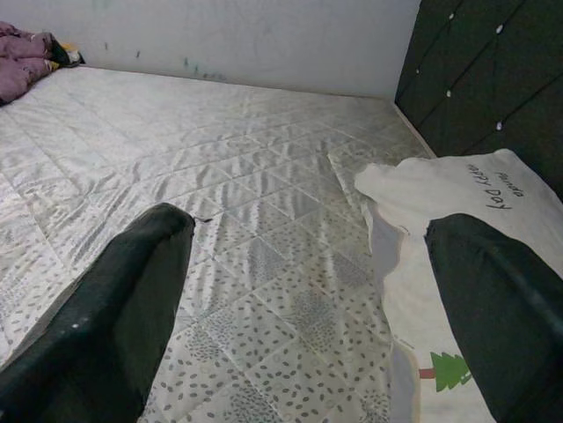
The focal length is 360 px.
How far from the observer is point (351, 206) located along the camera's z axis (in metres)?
0.81

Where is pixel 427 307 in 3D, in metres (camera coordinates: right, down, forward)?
(0.179, 0.126, 0.445)

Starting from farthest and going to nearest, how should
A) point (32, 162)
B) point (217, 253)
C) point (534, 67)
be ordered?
point (32, 162)
point (534, 67)
point (217, 253)

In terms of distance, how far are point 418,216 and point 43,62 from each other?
1.40 metres

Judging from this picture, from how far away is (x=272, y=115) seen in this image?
1.21m

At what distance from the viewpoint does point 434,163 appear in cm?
70.6

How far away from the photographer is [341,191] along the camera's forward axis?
2.826 ft

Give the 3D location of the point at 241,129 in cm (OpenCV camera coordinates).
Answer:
(-13.1, -23.8, 109.2)

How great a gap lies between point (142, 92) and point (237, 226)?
0.82m

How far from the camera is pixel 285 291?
1.921 feet

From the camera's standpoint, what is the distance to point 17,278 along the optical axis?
54.4cm

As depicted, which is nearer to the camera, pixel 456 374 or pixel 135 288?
pixel 135 288

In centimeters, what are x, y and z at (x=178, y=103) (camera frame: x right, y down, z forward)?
(-35.8, -34.9, 120.3)

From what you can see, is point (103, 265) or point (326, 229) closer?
point (103, 265)

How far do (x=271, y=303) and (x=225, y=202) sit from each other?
0.28 metres

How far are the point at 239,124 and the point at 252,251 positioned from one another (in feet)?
1.90

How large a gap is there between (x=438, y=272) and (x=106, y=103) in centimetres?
125.5

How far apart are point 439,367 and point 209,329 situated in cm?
30.1

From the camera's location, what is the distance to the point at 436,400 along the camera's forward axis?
0.37m

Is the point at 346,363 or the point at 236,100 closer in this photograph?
the point at 346,363

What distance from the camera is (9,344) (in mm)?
458

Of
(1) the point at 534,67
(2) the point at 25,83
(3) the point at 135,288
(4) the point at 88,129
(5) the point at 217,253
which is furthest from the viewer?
(2) the point at 25,83

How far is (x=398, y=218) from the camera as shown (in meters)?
0.59
